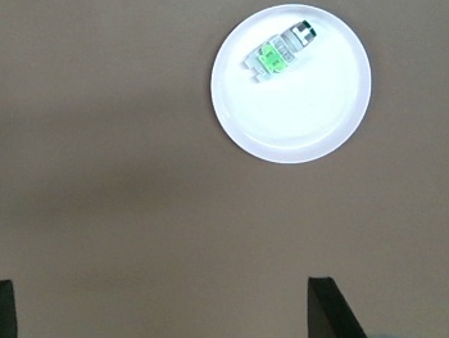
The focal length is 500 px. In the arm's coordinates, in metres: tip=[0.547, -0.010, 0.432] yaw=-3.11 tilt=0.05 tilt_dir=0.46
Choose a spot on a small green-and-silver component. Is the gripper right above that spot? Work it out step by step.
Small green-and-silver component: at (275, 54)
Where the gripper would land: (199, 107)
Gap right in the image ≈ 0.086 m
Gap up in the image ≈ 0.062 m
Image right, in the arm's axes = (cos(yaw), sin(yaw)) = (cos(-3.11), sin(-3.11)) = (-1.000, -0.032)
Image up, in the arm's axes = (-sin(yaw), cos(yaw)) = (0.032, -1.000)
Move = gap right · image right + gap up · image up = 0.086 · (-1.000, -0.032) + 0.062 · (0.032, -1.000) = (-0.084, -0.065) m
Target = tip + move = (0.547, -0.010) + (-0.084, -0.065) = (0.463, -0.075) m
Length of the move = √((-0.084)² + (-0.065)²) = 0.106 m
Lined up (within 0.02 m)? 0.106 ≥ 0.02, so no
